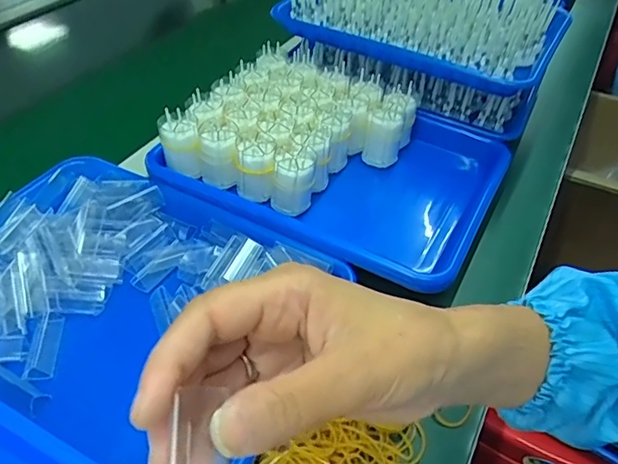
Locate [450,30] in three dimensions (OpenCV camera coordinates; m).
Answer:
(0.169, -0.240, 0.637)

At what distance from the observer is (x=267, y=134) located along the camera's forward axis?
526 mm

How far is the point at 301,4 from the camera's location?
67.8cm

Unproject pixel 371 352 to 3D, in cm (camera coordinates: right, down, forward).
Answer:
(2.3, 4.4, 19.7)

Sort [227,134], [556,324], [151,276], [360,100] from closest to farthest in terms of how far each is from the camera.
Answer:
[556,324]
[151,276]
[227,134]
[360,100]

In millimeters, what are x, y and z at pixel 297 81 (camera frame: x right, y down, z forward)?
(-13, -170, 603)

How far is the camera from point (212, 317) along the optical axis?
191 millimetres

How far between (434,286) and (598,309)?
6.67 inches

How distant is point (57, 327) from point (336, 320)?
0.309 metres

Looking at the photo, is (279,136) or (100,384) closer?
(100,384)

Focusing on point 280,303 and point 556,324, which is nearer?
point 280,303

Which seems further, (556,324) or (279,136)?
(279,136)

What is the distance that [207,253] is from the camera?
0.485 m

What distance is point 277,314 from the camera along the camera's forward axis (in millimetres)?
205

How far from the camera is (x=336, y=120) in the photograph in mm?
546

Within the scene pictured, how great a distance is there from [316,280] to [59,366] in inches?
11.39

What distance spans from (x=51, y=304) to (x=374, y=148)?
349 millimetres

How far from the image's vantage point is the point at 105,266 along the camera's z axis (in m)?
0.468

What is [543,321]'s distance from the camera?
0.275 m

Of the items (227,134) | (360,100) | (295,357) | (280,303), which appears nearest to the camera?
(280,303)

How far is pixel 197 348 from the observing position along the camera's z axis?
0.604ft

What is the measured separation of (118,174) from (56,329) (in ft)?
0.581

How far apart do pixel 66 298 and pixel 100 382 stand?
0.079m
